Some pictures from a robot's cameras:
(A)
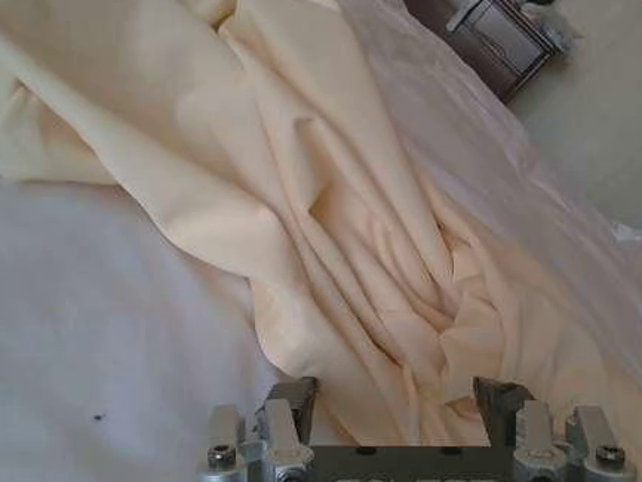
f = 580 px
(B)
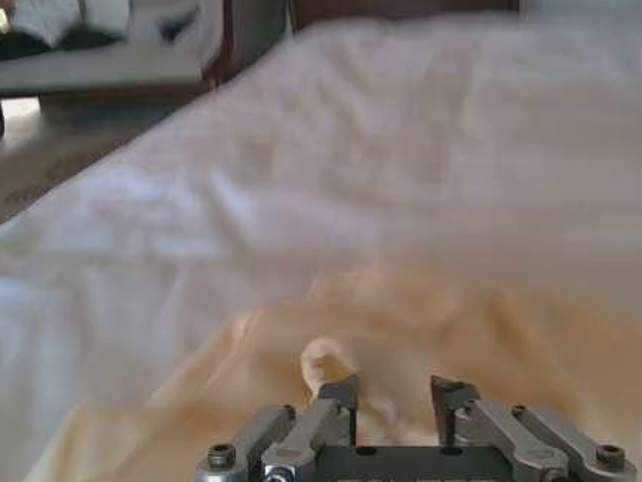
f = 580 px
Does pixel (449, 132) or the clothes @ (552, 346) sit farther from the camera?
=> pixel (449, 132)
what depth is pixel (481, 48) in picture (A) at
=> approximately 2.96 m
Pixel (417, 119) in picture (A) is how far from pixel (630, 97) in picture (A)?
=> approximately 3.04 m
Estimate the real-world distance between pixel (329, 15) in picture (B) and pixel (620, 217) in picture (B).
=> approximately 2.76 m
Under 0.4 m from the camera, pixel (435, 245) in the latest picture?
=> no
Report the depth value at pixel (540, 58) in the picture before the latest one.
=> approximately 2.86 m
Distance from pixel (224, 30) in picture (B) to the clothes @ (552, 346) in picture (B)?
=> approximately 2.93 m
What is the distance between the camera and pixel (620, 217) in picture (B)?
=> approximately 0.50 m
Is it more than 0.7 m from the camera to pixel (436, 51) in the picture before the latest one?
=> yes
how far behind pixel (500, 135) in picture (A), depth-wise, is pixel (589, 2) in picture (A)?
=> approximately 2.03 m
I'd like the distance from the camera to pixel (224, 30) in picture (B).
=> approximately 2.96 m
